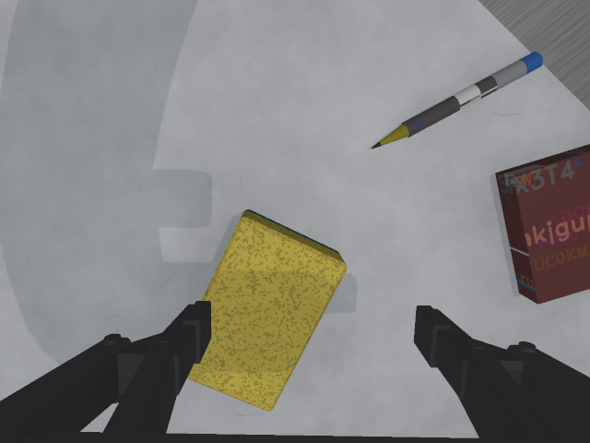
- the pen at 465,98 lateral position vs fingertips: right by 9 cm
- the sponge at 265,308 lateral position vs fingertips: left by 2 cm
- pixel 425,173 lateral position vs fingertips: right by 7 cm
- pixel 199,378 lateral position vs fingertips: left by 6 cm
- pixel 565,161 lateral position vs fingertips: right by 15 cm
